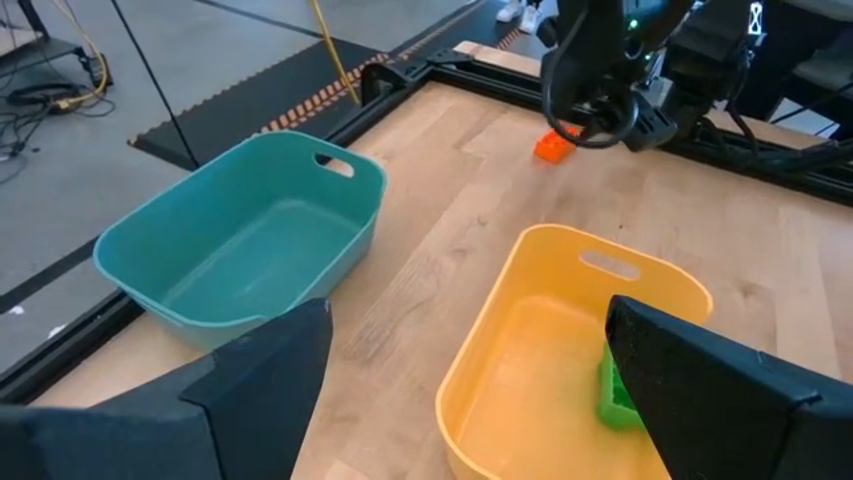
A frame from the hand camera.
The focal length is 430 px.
Along the approach direction, how far is the yellow bin near (525,432) past the fingertips? Tell me briefly. Looks like 14.5 cm.
Calculate the end-effector-frame translation, excluding approach, that aligns the gripper with the yellow bin near (525,432). Answer in a sentence. Move 5.7 cm to the right and 17.4 cm down to align with the yellow bin near (525,432).
Is the fingertip distance to the teal bin near (241,246) shorter than 90 cm? Yes or no? yes
